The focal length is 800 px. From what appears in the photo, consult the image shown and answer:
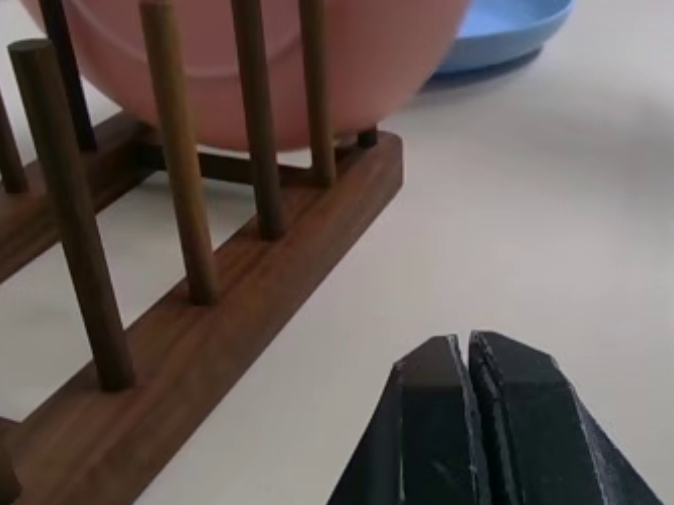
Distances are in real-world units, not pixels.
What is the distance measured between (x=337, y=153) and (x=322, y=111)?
0.039m

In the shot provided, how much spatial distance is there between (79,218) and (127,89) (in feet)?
0.494

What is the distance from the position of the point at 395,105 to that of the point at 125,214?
0.359 ft

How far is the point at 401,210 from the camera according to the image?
0.983ft

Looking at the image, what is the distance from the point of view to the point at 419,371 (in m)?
0.084

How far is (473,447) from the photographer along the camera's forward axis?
0.071 m

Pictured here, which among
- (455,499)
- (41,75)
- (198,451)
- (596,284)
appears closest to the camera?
(455,499)

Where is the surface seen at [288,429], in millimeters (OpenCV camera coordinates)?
(-12, 45, 200)

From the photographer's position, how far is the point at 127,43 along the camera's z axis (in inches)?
11.41

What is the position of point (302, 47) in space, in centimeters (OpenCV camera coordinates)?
(-1.0, -6.4, 25.1)

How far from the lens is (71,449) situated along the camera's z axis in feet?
0.558

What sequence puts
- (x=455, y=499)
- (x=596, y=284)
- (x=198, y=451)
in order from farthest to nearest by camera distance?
1. (x=596, y=284)
2. (x=198, y=451)
3. (x=455, y=499)

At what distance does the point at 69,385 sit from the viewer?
189 mm

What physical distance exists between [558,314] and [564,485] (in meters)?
0.177

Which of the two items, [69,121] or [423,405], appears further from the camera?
[69,121]

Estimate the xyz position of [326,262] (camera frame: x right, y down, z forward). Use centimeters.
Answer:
(-0.3, 0.3, 26.0)

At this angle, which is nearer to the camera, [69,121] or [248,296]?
[69,121]

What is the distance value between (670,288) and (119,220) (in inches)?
7.73

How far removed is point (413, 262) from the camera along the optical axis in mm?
266

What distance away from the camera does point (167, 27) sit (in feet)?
0.595

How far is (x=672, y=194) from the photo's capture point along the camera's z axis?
0.299 meters

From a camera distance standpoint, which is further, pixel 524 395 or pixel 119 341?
pixel 119 341

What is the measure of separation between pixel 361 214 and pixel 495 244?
0.158 feet
